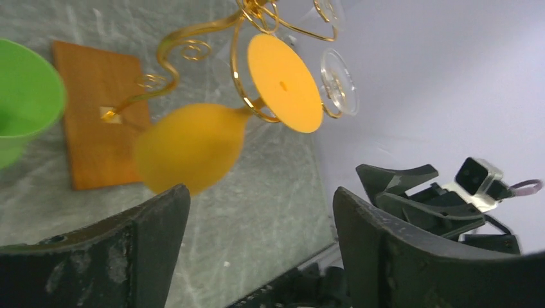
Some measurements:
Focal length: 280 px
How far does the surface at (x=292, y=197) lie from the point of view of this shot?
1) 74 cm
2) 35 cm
1)
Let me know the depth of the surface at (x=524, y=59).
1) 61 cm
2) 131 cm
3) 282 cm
1)
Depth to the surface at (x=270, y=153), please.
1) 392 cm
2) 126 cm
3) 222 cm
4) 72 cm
4)
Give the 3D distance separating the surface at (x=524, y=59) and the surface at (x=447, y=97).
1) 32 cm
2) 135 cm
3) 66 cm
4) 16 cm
4)
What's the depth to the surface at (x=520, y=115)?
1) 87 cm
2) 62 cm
2)
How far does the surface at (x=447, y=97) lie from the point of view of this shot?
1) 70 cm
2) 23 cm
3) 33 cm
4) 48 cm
1)
